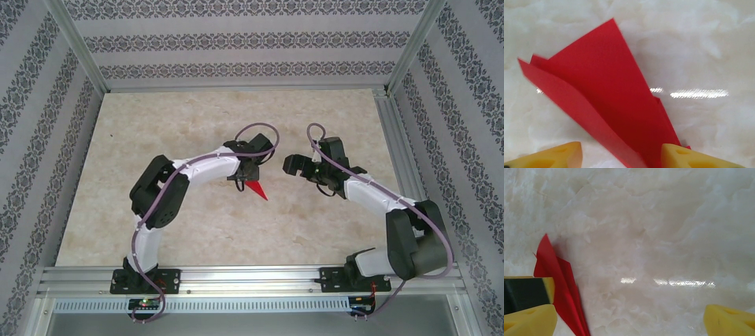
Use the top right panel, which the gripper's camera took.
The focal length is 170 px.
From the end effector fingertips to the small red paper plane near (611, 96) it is 0.037 metres.
